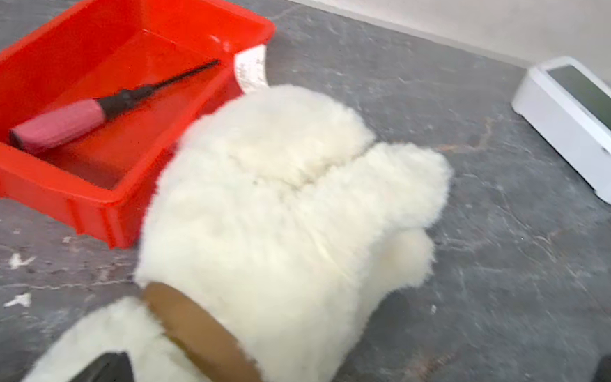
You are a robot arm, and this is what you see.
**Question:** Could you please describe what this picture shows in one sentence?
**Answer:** A fluffy white plush with a brown band lies on a grey, veined surface beside a red tray holding a tool with a pinkish-red and black handle, with a white device with a dark panel off to the right.

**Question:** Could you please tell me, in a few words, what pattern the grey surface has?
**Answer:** Marble-like, with pale veins

**Question:** Depth estimate for the bin @ (40, 188), please. [centimeters] Roughly is fine. Answer in JSON.
**Answer:** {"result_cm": 27}

**Question:** Tell which is farther away: the plush @ (288, 181) or the spot at (525, 139). Answer in JSON.
**Answer:** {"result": "spot at (525, 139)"}

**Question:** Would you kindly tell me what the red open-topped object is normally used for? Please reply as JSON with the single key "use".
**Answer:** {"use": "holding or storing small items"}

**Question:** distance from camera to the spot at (211, 208) in centimeters? Roughly is fine. Answer in JSON.
**Answer:** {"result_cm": 23}

**Question:** depth from camera for the spot at (449, 12)
[centimeters] Roughly is fine. Answer in JSON.
**Answer:** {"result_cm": 50}

